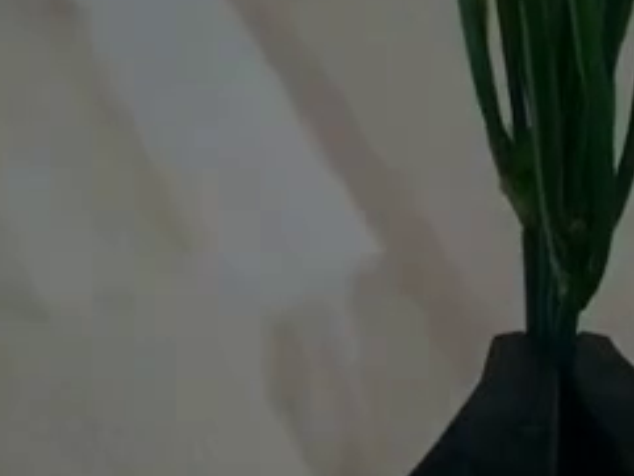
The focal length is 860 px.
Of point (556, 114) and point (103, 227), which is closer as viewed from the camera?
point (556, 114)

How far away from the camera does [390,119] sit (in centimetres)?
25.6

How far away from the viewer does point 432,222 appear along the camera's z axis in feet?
0.79

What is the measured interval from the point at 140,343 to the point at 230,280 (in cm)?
3.0

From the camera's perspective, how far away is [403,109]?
257mm

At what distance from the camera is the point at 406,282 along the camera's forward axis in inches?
9.30

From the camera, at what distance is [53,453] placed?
0.804 feet

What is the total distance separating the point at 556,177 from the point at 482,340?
12.9cm

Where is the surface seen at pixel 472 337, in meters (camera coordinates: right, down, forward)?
(0.042, 0.027, 0.225)

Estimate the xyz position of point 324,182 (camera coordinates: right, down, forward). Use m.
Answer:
(0.003, -0.016, 0.254)

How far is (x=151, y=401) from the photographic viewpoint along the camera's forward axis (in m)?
0.24

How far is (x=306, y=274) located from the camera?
0.24 m

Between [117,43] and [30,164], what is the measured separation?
4.8 cm

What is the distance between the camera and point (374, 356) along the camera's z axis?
0.757ft

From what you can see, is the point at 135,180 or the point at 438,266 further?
the point at 135,180

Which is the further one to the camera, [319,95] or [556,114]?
[319,95]

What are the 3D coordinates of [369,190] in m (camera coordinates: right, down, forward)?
(0.016, -0.014, 0.250)

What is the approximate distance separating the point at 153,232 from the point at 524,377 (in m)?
0.19

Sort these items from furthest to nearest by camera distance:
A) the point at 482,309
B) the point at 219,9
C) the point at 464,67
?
the point at 219,9 > the point at 464,67 > the point at 482,309

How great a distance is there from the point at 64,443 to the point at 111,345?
0.03 m

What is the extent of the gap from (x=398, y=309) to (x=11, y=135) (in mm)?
139

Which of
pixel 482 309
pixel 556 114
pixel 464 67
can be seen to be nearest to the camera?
pixel 556 114

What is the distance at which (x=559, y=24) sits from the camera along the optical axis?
3.74 inches
